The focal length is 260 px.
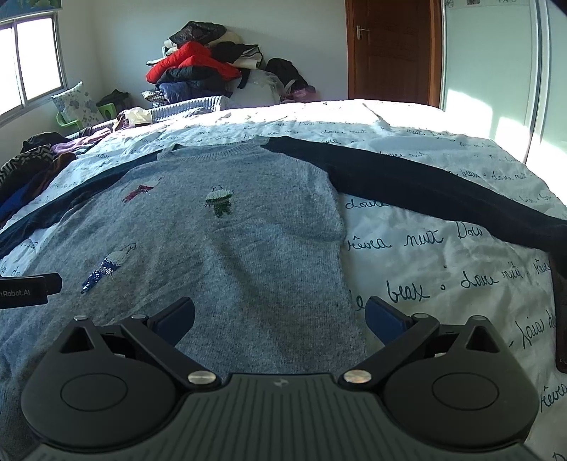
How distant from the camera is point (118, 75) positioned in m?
2.074

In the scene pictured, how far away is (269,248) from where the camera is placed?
0.235 metres

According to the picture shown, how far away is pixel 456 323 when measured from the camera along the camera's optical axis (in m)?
0.155

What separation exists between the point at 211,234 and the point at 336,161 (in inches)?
7.93

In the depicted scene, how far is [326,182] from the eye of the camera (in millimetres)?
294

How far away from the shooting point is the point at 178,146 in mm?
487

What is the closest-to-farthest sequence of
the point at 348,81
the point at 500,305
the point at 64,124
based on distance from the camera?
the point at 500,305 < the point at 64,124 < the point at 348,81

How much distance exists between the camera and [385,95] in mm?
2156

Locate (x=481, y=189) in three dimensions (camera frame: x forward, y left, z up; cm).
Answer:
(28.7, -27.9, 6.6)

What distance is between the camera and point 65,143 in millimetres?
886

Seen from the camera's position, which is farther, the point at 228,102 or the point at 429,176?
the point at 228,102

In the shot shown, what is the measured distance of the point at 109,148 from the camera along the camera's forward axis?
62.6 cm

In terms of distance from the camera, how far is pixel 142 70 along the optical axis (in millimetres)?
2069

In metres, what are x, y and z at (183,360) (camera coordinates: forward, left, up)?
(0.062, 0.026, -0.033)

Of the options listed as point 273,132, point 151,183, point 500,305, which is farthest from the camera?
point 273,132

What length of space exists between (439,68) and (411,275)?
1532 millimetres

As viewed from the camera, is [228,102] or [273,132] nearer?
[273,132]

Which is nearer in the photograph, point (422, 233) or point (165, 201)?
point (422, 233)

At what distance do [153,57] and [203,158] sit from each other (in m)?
2.553

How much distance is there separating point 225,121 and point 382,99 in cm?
219.0

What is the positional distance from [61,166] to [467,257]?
0.875m

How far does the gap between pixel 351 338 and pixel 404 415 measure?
123mm

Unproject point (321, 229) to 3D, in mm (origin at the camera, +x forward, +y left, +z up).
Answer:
(248, -39, 6)
